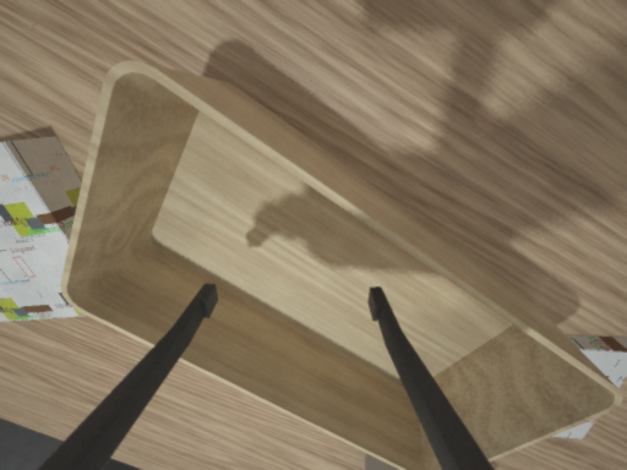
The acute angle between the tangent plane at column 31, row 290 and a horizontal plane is 0 degrees.
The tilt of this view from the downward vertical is 27 degrees.
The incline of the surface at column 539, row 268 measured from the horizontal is 0 degrees.
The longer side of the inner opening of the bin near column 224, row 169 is 25.6 centimeters.
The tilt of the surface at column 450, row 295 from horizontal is 0 degrees.
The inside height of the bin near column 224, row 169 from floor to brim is 6.4 centimeters.
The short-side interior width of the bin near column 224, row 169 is 12.5 centimeters.
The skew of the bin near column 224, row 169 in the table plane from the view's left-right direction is 34 degrees.
